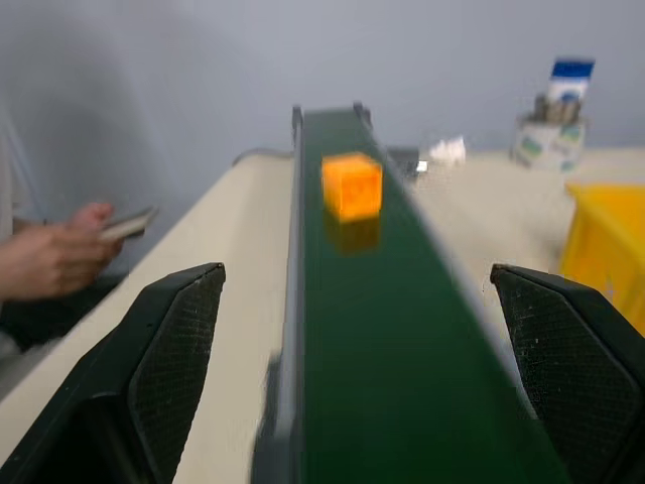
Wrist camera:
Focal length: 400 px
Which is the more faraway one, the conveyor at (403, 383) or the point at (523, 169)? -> The more distant is the point at (523, 169).
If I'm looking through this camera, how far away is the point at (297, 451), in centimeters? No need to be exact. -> Roughly 13 cm.
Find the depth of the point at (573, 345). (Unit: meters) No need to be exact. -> Approximately 0.07 m.
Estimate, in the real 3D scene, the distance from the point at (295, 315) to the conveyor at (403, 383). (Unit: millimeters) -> It's about 61 mm.
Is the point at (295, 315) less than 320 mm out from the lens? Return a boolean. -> True
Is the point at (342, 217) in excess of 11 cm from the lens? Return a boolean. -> True
